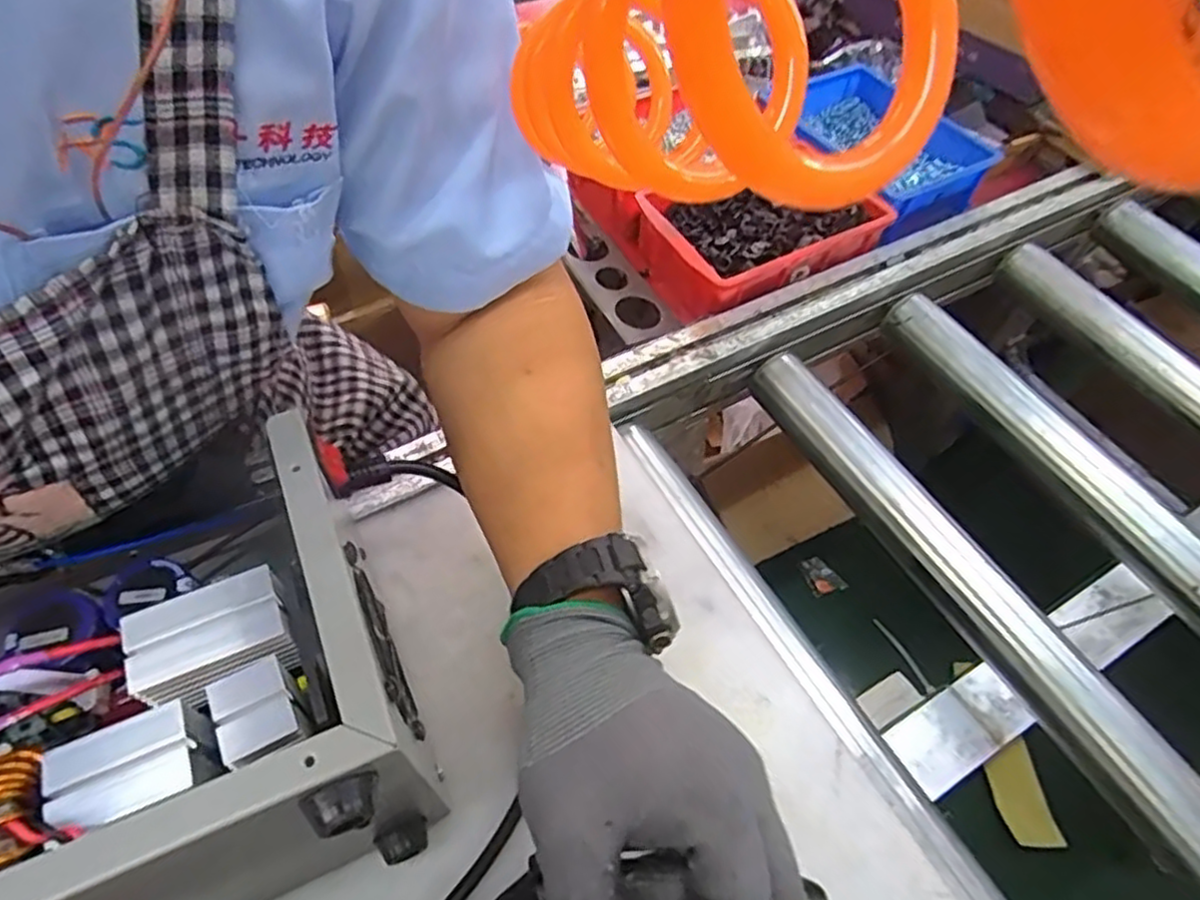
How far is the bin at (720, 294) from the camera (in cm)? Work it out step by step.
Opposite edges: (641, 216), (895, 219)
Actual size ≈ 22.8 cm
Size in pixels = √((895 − 641)² + (219 − 216)²) = 254 px
Focal length ≈ 710 px
Distance = focal length × actual size / size in pixels = 710 × 22.8 / 254 = 63.7 cm
